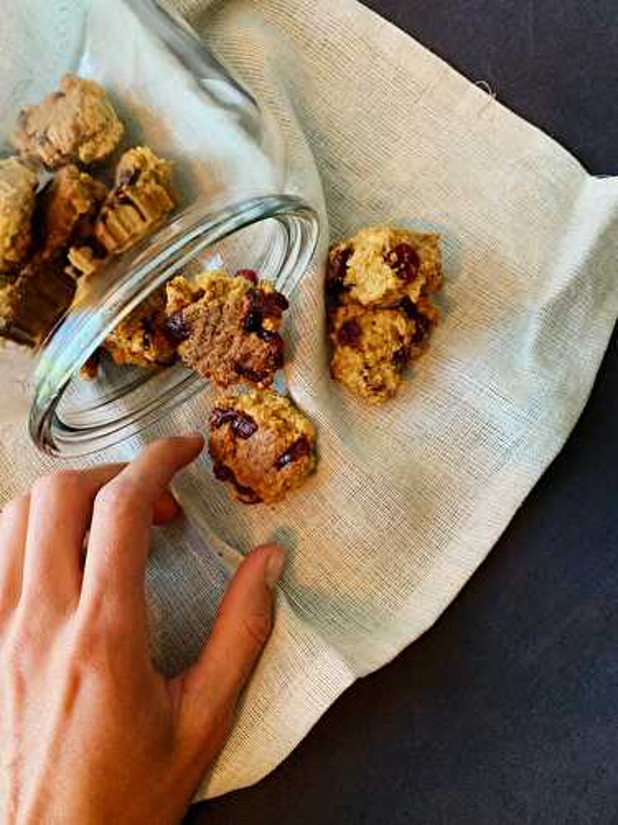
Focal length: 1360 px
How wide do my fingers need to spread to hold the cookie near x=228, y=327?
4.5cm
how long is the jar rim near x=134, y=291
10.5cm
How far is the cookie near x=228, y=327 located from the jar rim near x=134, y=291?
4.6cm
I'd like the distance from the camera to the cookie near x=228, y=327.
44.3cm
